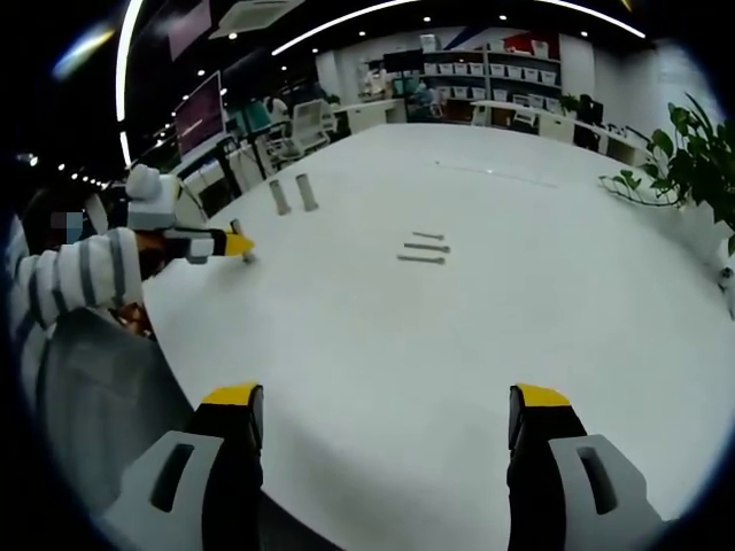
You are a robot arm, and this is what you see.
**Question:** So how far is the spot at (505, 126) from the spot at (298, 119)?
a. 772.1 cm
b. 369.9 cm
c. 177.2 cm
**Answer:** b.

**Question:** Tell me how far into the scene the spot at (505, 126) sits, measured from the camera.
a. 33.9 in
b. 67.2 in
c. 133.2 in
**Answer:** c.

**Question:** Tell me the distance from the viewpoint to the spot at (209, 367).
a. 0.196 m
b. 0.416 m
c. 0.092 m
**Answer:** a.

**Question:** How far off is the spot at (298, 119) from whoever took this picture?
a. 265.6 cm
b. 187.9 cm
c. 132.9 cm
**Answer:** b.

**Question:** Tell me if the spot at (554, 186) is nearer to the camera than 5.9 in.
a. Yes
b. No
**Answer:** b.

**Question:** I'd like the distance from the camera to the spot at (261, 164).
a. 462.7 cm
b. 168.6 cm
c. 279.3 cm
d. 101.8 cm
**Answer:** b.

